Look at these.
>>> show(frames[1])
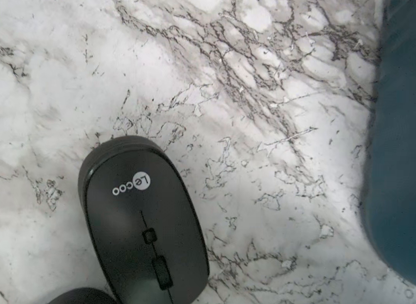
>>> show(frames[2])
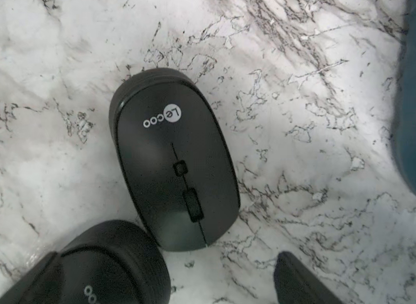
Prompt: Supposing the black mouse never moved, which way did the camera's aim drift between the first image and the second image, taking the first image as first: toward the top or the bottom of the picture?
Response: The bottom

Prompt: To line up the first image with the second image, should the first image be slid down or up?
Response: Up

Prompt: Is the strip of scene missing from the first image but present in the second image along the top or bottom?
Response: Bottom

